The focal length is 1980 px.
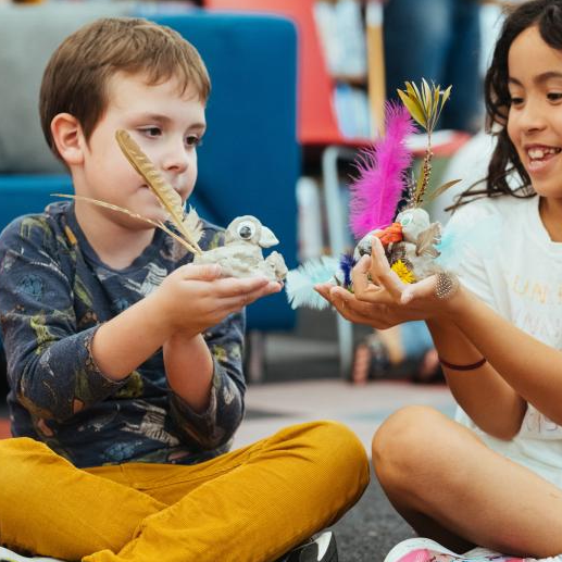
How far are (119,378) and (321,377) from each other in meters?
3.31

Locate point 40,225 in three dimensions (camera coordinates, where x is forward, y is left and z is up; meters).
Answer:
(2.18, 0.26, 0.06)

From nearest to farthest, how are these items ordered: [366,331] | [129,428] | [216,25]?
[129,428] < [216,25] < [366,331]

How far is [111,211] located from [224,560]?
1.55 feet

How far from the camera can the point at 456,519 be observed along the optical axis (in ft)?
6.46

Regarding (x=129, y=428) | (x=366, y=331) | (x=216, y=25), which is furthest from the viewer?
(x=366, y=331)

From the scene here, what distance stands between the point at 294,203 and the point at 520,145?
2.38 metres

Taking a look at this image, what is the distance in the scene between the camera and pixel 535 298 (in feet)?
7.22

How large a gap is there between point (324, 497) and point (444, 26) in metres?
4.56

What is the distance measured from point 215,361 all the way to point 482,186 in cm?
52

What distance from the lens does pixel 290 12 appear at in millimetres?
7240

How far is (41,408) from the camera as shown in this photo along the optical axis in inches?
78.8

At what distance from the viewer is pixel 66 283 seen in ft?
6.95

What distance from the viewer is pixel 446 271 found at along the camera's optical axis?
6.09 feet

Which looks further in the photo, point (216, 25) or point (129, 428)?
point (216, 25)

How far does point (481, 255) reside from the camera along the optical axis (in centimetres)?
228

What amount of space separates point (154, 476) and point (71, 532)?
0.64 ft

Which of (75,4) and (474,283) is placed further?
(75,4)

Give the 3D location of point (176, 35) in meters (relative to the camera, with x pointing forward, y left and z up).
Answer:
(2.25, 0.12, 0.28)

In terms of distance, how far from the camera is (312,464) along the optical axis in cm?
200

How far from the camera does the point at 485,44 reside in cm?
693

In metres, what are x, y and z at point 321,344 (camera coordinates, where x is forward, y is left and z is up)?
(6.77, -0.14, -0.22)

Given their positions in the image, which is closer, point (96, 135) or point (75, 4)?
point (96, 135)
